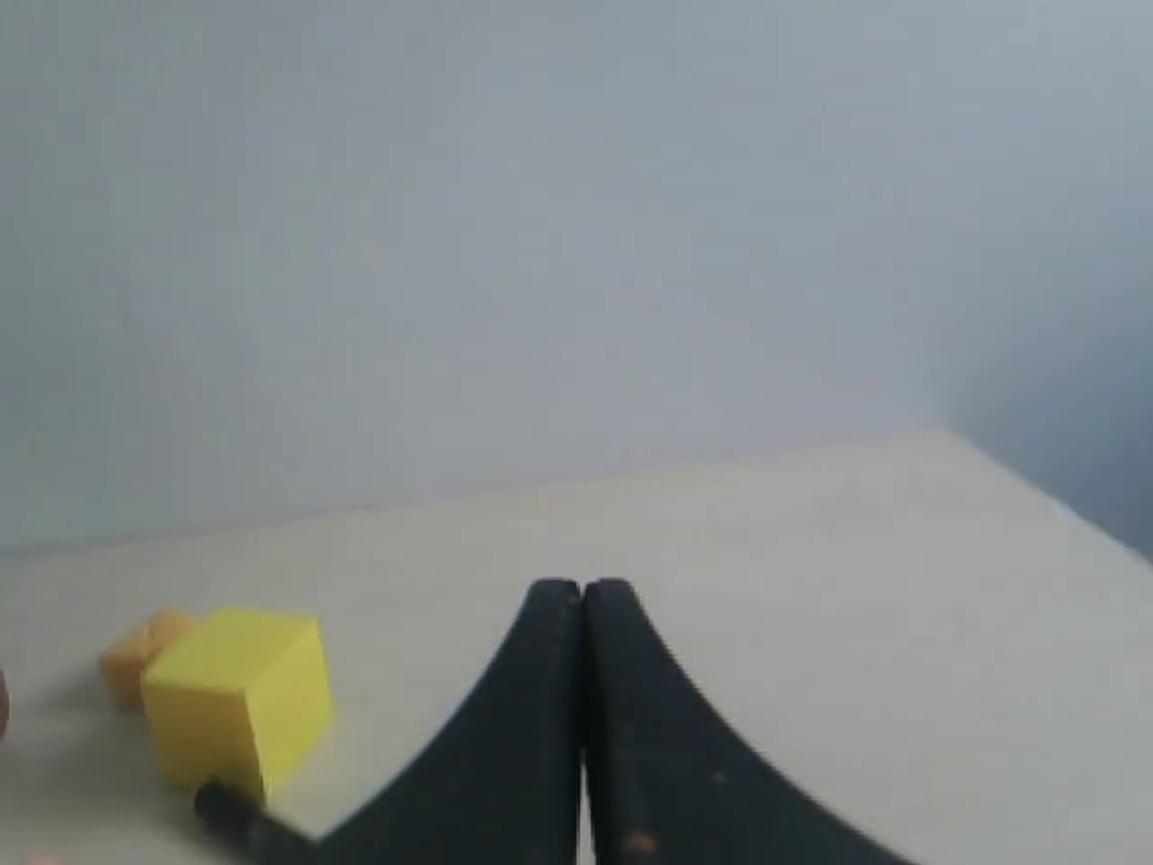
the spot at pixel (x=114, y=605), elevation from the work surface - 0.000 m
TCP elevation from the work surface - 0.239 m
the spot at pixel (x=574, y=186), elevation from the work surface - 0.237 m
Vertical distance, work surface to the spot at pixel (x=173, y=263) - 0.209 m
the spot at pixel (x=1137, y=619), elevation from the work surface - 0.000 m
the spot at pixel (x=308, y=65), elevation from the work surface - 0.330 m
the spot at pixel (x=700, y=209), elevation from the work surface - 0.211 m
